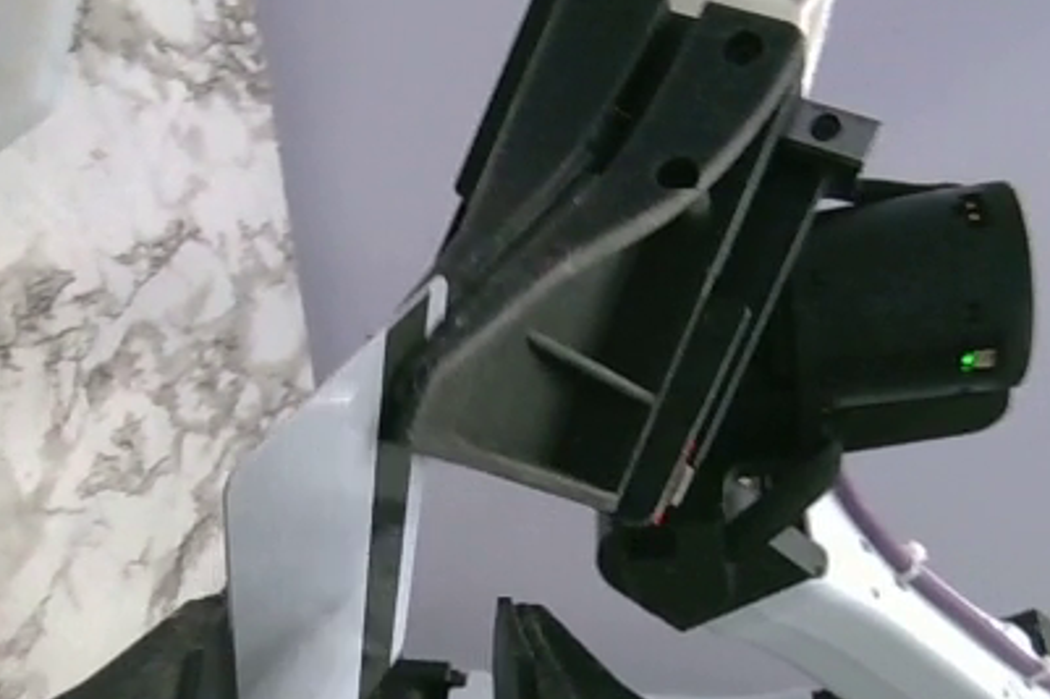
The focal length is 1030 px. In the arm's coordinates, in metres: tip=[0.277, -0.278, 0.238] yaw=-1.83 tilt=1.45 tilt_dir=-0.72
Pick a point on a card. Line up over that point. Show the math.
Card: pixel (305, 564)
Going straight down, the gripper lands at: (311, 625)
Gap right in the picture: about -0.008 m
Gap up in the picture: about 0.008 m
Picture right, in the arm's axes = (cos(yaw), sin(yaw)) = (cos(-1.83), sin(-1.83)) = (-0.256, -0.967)
Picture up, in the arm's axes = (-sin(yaw), cos(yaw)) = (0.967, -0.256)
Move = gap right * picture right + gap up * picture up = -0.008 * (-0.256, -0.967) + 0.008 * (0.967, -0.256) = (0.010, 0.006) m
Target = tip + move = (0.277, -0.278) + (0.010, 0.006) = (0.287, -0.272) m
Length of the move = sqrt(0.010^2 + 0.006^2) = 0.012 m
Lined up to begin with (within 0.02 m)? 0.012 < 0.02, so yes
